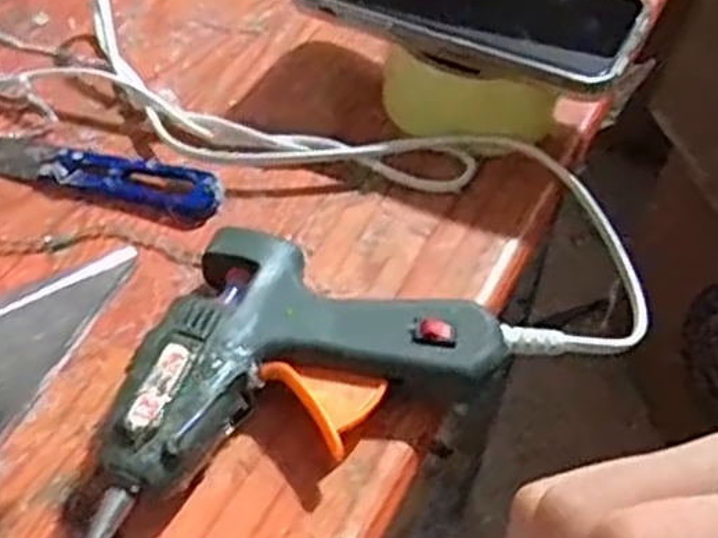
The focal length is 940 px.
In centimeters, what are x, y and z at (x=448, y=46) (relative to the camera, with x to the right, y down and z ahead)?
(3.9, -9.6, 40.2)

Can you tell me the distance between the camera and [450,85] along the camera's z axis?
0.412 meters

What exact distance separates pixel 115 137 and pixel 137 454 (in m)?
0.190

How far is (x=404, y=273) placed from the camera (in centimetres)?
37.4

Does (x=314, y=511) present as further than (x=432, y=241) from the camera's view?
No

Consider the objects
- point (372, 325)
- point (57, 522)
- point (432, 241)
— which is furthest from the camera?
point (432, 241)

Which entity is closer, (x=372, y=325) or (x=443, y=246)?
(x=372, y=325)

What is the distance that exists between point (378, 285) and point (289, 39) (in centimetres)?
18.0

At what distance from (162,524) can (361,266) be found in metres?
0.130

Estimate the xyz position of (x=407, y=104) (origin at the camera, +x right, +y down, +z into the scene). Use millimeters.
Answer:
(22, -76, 433)

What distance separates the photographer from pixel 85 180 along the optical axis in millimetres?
397

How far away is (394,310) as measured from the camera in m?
0.334

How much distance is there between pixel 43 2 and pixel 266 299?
25.9cm

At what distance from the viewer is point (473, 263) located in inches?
15.15

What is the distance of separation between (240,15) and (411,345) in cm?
25.8

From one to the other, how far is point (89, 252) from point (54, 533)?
122mm

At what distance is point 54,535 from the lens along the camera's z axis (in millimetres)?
294

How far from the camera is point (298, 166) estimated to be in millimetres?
413

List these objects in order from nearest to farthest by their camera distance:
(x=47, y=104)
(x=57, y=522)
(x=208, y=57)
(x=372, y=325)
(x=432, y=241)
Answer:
(x=57, y=522) → (x=372, y=325) → (x=432, y=241) → (x=47, y=104) → (x=208, y=57)

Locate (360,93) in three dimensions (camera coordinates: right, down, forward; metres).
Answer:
(0.001, -0.084, 0.444)

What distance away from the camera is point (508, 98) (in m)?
0.402

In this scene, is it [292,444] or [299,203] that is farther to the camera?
[299,203]

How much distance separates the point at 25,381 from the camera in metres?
0.249
